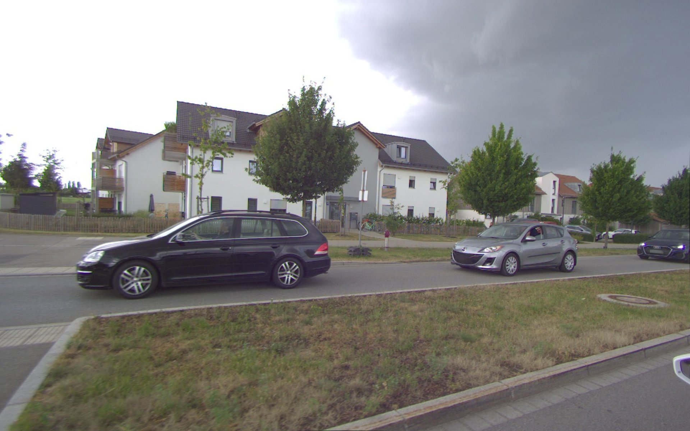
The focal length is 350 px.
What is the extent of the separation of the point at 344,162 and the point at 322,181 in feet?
6.36

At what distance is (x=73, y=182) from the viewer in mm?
21637

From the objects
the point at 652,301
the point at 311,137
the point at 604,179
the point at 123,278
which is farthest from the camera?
the point at 604,179

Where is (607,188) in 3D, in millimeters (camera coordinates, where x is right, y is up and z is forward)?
(18594, 2071, 25299)

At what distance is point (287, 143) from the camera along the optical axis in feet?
47.1

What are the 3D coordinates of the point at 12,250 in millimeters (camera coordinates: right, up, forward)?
(-9617, -883, 10143)

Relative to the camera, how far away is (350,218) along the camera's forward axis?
3251 centimetres

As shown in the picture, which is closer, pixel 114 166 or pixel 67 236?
pixel 67 236

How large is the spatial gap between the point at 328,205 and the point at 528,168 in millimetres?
16822

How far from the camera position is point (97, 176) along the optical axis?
122ft

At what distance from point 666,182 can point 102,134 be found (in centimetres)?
5741

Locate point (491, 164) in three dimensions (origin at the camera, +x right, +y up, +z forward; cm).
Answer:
(805, 290, 1980)

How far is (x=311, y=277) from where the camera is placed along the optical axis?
7698 millimetres

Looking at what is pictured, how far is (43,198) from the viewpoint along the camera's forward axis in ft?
89.0

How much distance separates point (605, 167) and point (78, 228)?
32839 millimetres

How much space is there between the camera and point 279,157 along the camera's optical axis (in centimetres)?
1365

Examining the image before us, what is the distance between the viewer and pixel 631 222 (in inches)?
1907

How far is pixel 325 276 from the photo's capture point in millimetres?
7776

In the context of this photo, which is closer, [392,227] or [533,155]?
[533,155]

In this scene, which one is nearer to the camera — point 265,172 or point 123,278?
point 123,278

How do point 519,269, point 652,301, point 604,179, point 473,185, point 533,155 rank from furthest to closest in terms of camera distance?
point 604,179 > point 473,185 > point 533,155 > point 519,269 > point 652,301

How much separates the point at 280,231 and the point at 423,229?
2563 cm

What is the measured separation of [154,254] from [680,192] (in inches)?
1626
